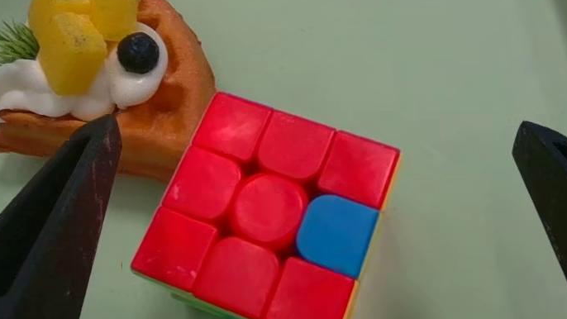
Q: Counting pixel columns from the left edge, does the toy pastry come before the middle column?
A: yes
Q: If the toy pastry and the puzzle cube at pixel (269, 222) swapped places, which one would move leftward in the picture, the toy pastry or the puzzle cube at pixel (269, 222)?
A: the puzzle cube
